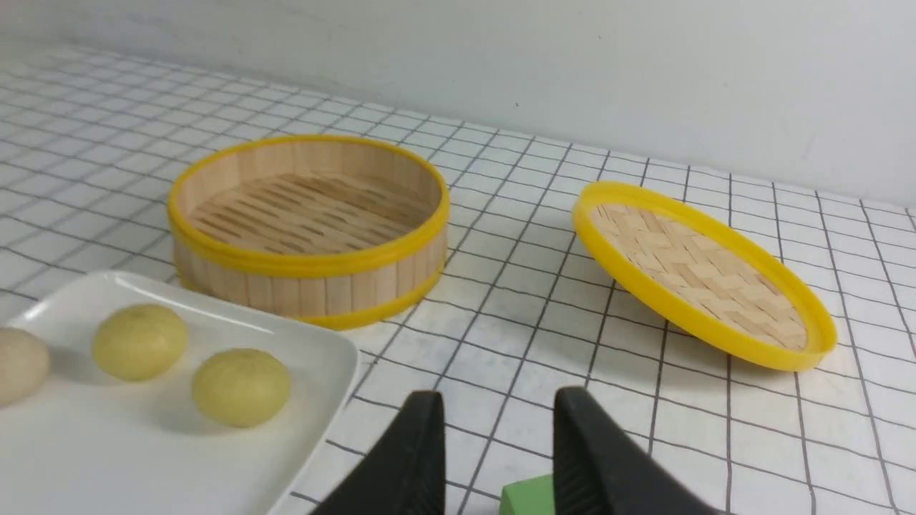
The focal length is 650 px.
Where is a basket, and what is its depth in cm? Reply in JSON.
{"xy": [310, 213], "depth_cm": 57.3}
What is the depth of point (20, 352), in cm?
38.6
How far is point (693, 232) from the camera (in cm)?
60.3
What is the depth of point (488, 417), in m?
0.419
